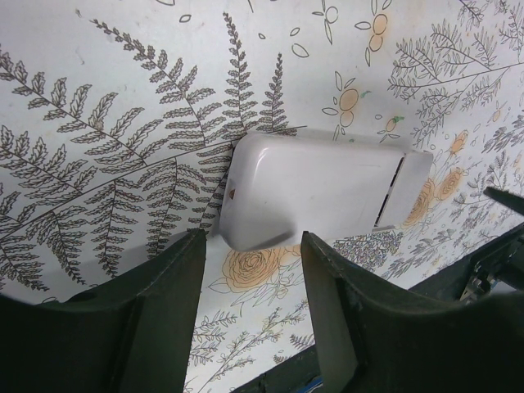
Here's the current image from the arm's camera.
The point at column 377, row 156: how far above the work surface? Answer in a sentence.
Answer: It's 1.7cm up.
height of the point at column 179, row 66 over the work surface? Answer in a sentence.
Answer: It's 0.0cm up.
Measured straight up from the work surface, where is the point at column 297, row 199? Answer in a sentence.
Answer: Its height is 1.8cm.
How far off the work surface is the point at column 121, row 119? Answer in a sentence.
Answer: Its height is 0.0cm.
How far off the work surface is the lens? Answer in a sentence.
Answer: It's 11.8cm up.
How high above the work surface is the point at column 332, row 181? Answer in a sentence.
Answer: Its height is 1.8cm.
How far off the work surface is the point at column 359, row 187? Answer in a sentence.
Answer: It's 1.8cm up.
